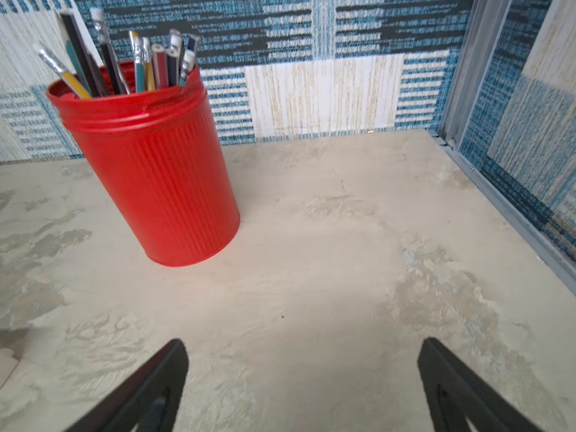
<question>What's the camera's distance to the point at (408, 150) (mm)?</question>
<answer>The distance from the camera to the point at (408, 150) is 377 mm.</answer>
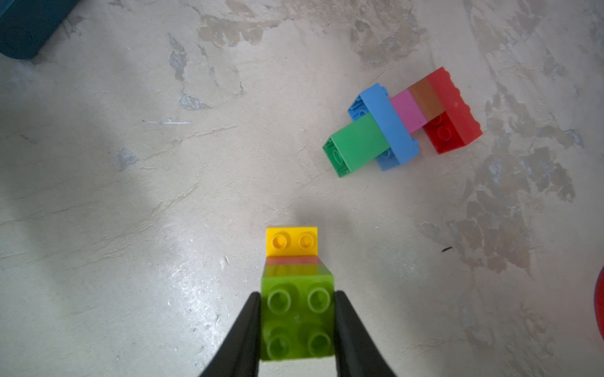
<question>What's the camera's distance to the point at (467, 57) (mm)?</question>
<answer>The distance from the camera to the point at (467, 57) is 223 mm.</answer>
